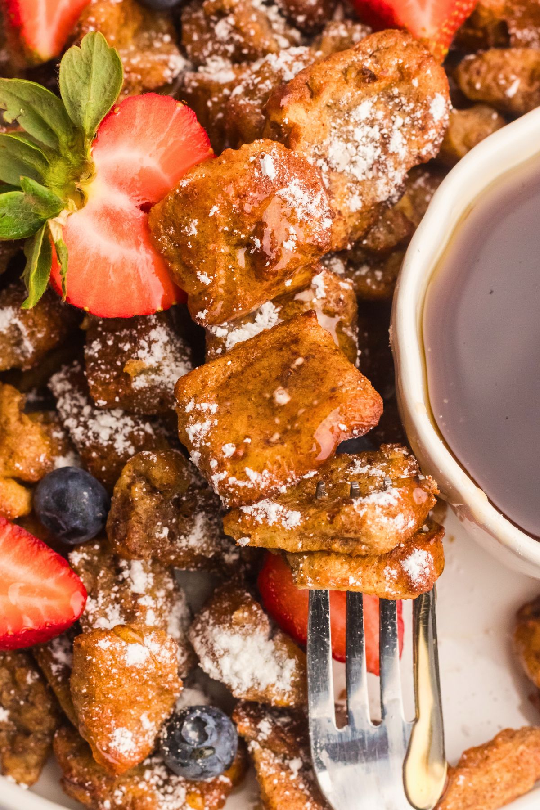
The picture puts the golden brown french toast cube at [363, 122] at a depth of 8.5 in.
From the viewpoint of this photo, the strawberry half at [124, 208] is 8.3 in away.
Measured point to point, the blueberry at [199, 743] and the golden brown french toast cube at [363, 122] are 4.6 in apart.
